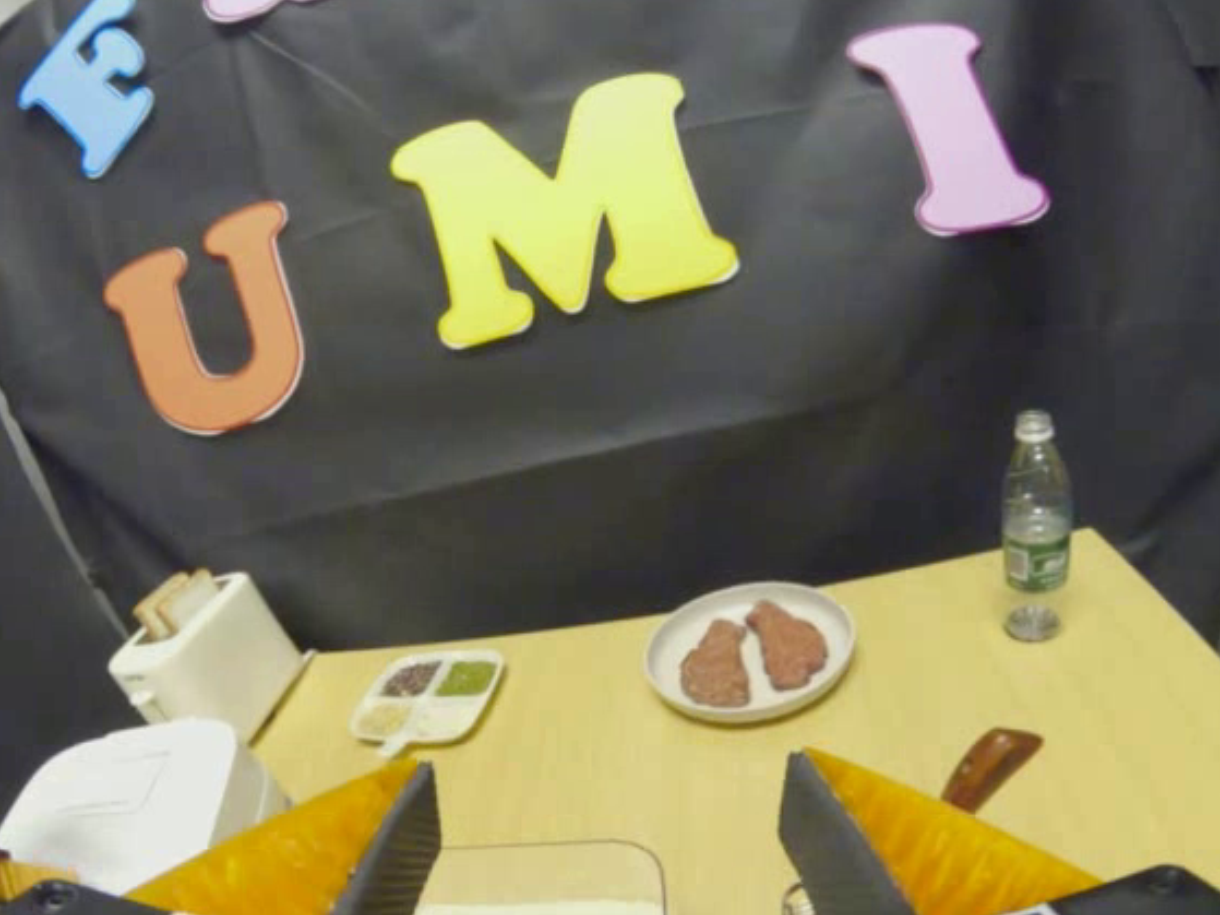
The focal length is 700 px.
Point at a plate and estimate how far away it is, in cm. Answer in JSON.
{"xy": [799, 599], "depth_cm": 70.1}
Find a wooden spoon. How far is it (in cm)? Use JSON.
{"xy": [994, 758], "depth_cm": 24.9}
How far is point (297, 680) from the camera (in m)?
0.836
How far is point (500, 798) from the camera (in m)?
0.563
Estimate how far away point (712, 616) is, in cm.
73.5
